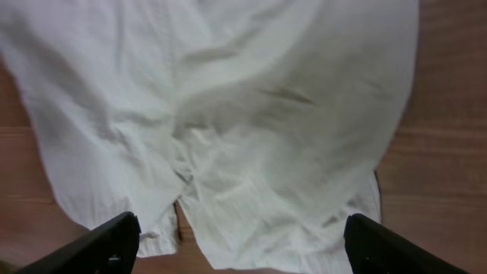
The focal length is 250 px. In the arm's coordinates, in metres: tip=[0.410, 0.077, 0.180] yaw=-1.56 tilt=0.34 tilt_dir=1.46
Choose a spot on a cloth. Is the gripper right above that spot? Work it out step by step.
Cloth: at (215, 103)
Spot straight below the gripper: (301, 105)
Error right in the picture ≈ -0.100 m
Error up in the picture ≈ -0.008 m
Picture right, in the arm's axes = (cos(yaw), sin(yaw)) = (cos(-1.56), sin(-1.56)) = (0.011, -1.000)
Picture up, in the arm's axes = (-sin(yaw), cos(yaw)) = (1.000, 0.011)
Move = error right * picture right + error up * picture up = -0.100 * (0.011, -1.000) + (-0.008) * (1.000, 0.011) = (-0.009, 0.100) m
Goal = tip + move = (0.410, 0.077) + (-0.009, 0.100) = (0.401, 0.177) m
Distance to move = sqrt((-0.009)^2 + 0.100^2) = 0.100 m
Lined up (within 0.02 m)? 0.100 >= 0.02, so no
